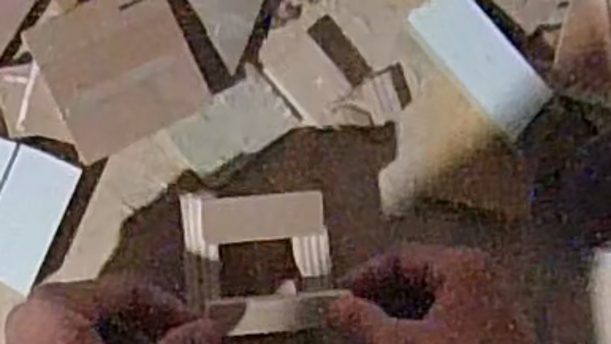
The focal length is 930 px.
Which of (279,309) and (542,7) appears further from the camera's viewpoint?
(542,7)

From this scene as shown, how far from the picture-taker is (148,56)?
0.520m

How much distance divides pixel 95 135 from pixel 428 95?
20.4 cm

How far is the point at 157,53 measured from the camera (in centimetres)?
52.2

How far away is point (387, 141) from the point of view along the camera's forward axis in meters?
0.577

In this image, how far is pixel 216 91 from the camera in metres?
0.550

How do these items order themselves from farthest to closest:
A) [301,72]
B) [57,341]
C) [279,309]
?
[301,72]
[279,309]
[57,341]

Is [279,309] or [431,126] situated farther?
[431,126]

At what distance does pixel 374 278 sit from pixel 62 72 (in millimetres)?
209

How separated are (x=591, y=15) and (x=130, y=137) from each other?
0.285m

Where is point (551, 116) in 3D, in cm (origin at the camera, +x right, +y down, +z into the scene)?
(14.6, -3.3, 56.5)

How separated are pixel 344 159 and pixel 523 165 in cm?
10.6

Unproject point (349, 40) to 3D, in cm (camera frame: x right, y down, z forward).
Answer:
(2.6, -8.0, 57.1)

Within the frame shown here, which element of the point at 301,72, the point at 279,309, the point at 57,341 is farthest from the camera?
the point at 301,72

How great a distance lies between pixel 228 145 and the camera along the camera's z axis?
55.5 centimetres

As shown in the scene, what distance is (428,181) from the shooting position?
0.580 metres

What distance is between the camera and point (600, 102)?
567 millimetres

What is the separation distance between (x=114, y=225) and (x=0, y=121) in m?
0.090

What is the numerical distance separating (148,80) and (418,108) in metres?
0.168

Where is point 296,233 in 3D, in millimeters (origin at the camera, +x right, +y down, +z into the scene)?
(-5, 34, 518)

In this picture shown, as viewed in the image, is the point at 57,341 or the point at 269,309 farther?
the point at 269,309

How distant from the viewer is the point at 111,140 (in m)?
0.525

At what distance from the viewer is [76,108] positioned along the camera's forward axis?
1.687ft
